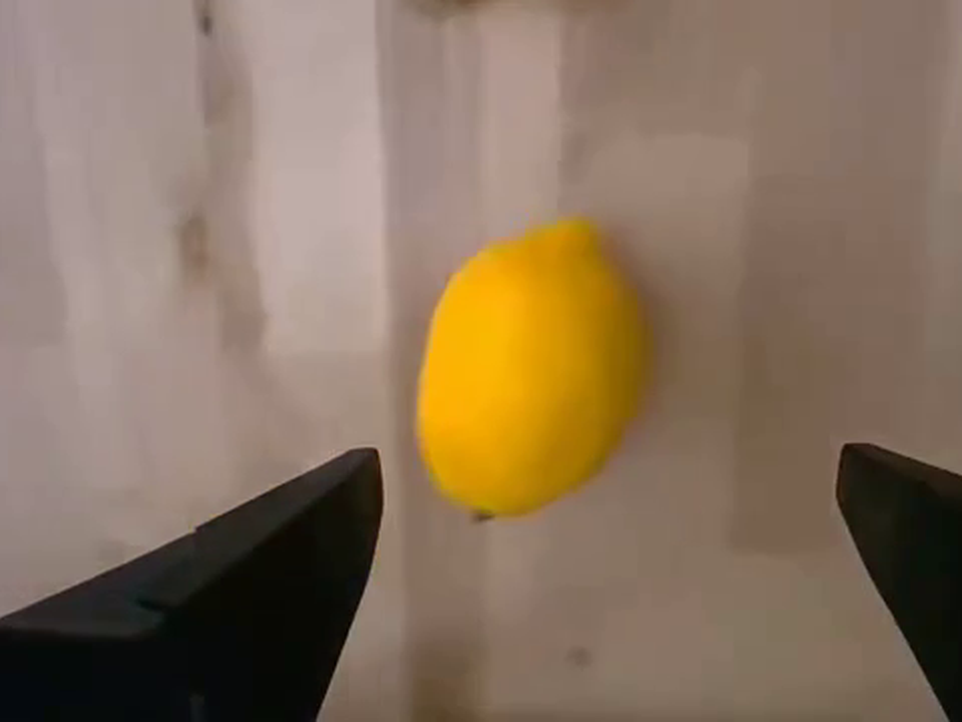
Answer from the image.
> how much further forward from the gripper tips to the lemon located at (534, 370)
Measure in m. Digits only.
0.027
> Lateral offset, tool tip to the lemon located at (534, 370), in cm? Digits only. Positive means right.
-1.3
